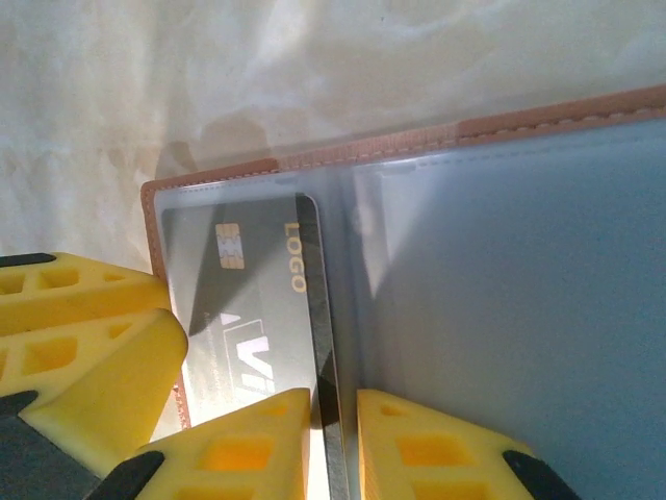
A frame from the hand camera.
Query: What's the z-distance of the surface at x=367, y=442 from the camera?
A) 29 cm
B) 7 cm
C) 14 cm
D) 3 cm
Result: B
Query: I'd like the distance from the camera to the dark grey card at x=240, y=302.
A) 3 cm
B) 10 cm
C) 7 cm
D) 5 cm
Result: B
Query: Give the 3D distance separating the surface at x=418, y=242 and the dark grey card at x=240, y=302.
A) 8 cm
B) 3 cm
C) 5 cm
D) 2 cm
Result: C
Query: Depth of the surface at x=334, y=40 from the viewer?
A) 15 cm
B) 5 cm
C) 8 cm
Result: C
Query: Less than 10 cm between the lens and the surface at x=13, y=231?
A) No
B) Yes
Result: A
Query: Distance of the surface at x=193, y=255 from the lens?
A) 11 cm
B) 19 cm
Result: A
